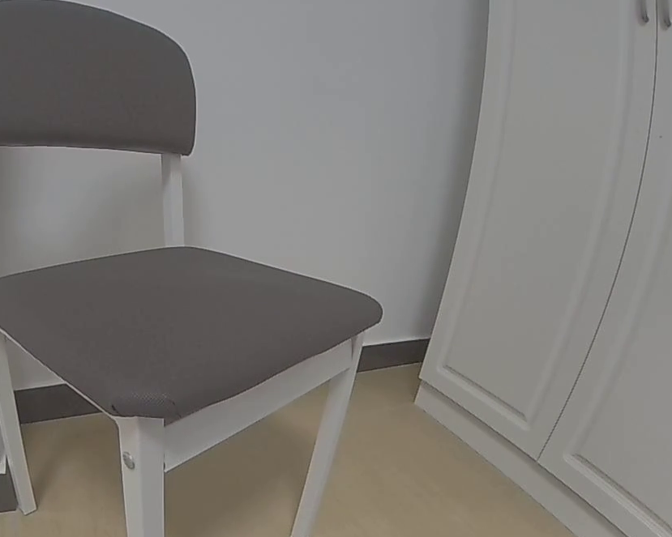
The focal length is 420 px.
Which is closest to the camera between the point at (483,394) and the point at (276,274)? the point at (276,274)
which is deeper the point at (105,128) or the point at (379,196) the point at (379,196)
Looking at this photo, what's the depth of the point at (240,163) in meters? approximately 0.937 m
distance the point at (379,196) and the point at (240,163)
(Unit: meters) approximately 0.421 m
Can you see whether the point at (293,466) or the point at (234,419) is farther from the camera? the point at (293,466)
